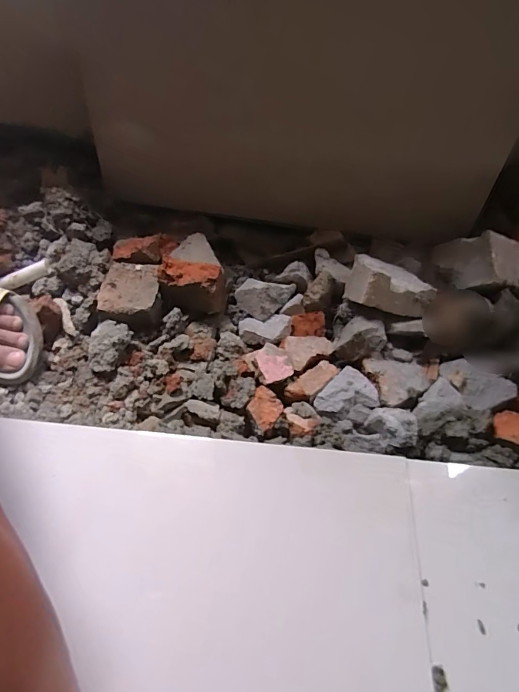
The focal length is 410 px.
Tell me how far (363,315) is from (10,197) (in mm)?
598

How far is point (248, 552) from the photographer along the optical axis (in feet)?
1.290

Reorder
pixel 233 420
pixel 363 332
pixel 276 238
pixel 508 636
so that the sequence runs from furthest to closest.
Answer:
pixel 276 238 → pixel 363 332 → pixel 233 420 → pixel 508 636

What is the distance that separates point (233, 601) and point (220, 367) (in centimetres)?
24.9

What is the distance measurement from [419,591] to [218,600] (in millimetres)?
180

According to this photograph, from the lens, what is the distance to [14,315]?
51.2 centimetres

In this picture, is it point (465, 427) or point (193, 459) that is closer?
point (193, 459)

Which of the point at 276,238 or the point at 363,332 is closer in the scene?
the point at 363,332

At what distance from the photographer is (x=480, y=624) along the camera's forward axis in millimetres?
344

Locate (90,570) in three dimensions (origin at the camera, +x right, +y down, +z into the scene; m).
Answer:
(-0.153, 0.203, 0.368)

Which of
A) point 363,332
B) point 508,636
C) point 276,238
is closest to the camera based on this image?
point 508,636

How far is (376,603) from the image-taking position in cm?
35.9

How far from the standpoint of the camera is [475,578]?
363mm

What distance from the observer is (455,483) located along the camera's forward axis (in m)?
0.407

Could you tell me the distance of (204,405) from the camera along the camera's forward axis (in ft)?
1.610

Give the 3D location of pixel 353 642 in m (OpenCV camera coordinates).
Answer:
(0.081, 0.255, 0.349)

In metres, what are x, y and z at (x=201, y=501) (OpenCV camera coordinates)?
(-0.058, 0.156, 0.406)

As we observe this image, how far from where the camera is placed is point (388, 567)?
36.9 centimetres

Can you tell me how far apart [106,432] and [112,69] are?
59.3cm

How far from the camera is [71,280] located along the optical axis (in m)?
0.568

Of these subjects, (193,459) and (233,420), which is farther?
(233,420)

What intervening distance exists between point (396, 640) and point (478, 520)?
0.133m

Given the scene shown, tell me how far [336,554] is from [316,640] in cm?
7.1
